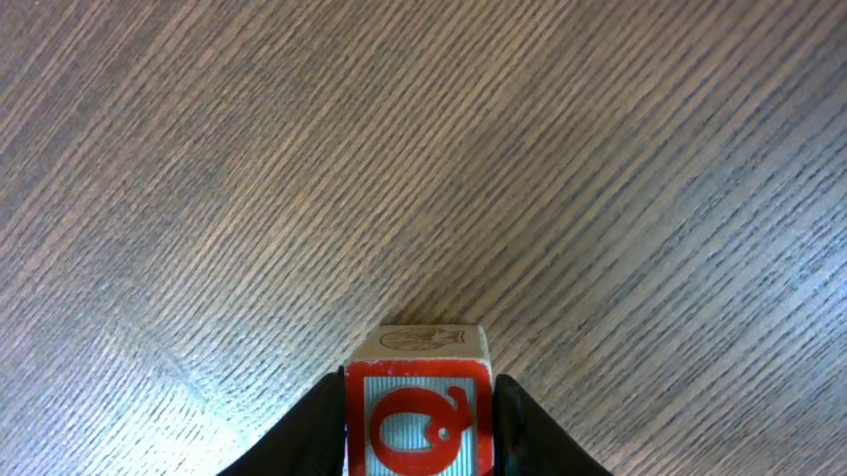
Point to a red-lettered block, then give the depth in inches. (x=417, y=347), 3.7 inches
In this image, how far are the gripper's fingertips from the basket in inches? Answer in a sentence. I can't tell, because I don't see any basket.
